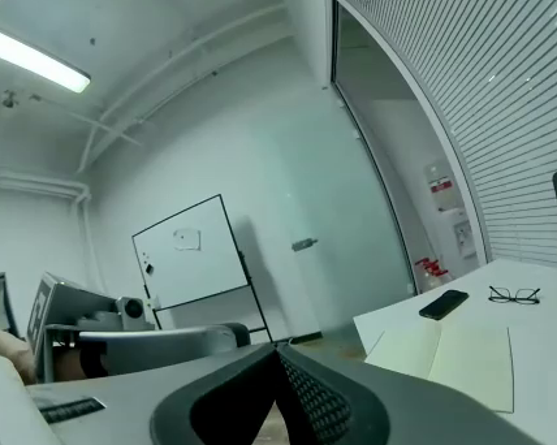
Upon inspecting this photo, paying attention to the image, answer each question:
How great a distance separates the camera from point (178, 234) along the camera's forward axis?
5.970ft

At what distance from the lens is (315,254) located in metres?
1.636

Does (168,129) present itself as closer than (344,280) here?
No

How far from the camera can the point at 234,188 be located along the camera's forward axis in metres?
2.072

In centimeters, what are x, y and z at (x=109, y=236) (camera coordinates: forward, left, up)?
(234.0, 243.9, -14.4)

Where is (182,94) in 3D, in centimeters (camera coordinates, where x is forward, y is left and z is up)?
(229.2, 126.8, 174.8)

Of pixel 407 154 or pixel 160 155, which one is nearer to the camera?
pixel 407 154

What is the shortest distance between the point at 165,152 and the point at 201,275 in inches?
64.06

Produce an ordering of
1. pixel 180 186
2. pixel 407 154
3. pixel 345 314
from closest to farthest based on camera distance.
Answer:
pixel 345 314 < pixel 407 154 < pixel 180 186

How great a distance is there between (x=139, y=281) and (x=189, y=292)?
104.3 cm

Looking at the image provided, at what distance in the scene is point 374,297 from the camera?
1510 millimetres

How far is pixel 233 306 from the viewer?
1.892 m

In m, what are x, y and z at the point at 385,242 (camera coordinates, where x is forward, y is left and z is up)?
(1.517, -0.895, -0.155)

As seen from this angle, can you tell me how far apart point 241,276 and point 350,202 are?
1152 millimetres

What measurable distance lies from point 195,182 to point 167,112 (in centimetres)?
119.3

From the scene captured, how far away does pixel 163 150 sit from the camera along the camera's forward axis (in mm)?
2269

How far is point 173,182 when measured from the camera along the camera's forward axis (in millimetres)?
2203

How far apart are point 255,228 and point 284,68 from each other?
1925mm

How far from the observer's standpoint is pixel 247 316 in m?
1.864

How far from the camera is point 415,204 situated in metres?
1.695

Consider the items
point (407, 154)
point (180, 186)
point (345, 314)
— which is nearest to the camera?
point (345, 314)

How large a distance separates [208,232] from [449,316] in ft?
5.857
